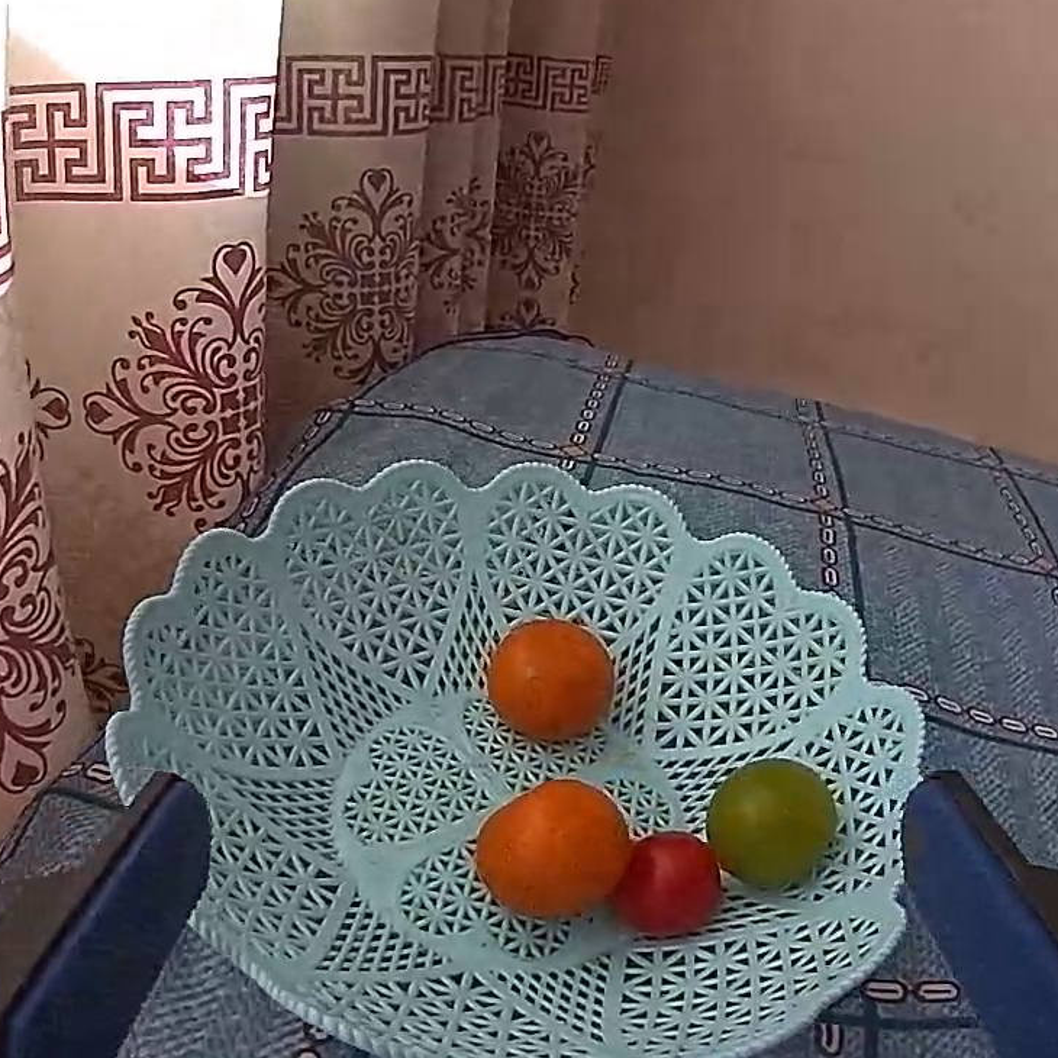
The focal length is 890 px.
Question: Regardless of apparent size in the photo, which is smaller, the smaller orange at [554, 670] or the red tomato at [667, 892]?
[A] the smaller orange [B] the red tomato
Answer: B

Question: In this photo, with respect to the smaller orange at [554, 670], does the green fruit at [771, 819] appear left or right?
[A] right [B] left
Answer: A

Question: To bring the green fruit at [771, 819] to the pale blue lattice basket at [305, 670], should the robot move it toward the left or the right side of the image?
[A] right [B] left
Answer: B

